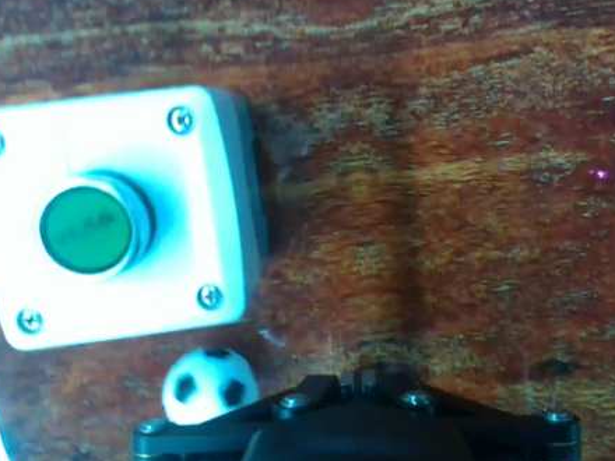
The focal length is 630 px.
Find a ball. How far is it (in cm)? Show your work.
Position in the image: (208, 383)
Edge pixels: (163, 400), (250, 366)
Size in the image = √((250 − 163)² + (400 − 366)²) = 93 px
Real size ≈ 3.7 cm
Distance = focal length × real size / size in the image = 630 × 3.7 / 93 = 25.1 cm
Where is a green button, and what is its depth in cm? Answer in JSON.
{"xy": [112, 221], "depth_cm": 17.1}
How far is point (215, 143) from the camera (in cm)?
18.2
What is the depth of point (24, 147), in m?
0.176
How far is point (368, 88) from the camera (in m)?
0.252
